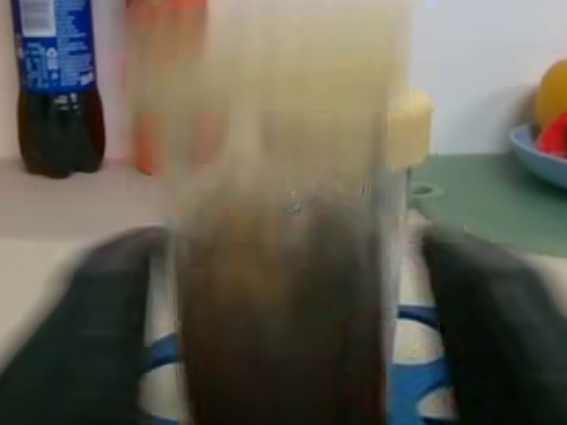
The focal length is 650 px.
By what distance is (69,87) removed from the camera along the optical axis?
465mm

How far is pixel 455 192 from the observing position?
46.4 centimetres

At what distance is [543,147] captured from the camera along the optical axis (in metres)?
0.470

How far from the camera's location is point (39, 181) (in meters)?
0.471

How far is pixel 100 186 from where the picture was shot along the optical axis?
46.5 centimetres

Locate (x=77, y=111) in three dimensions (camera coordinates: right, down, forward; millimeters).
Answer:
(-156, -77, 474)

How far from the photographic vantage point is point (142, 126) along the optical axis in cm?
49.5

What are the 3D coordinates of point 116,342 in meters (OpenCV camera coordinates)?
(-0.018, 0.014, 0.067)

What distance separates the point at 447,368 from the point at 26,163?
461mm

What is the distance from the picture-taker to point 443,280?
9.1cm

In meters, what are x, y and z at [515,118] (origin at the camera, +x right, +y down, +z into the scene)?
(0.194, -0.080, 0.554)

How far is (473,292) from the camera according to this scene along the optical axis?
8.2 centimetres

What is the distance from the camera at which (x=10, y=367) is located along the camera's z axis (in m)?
0.066
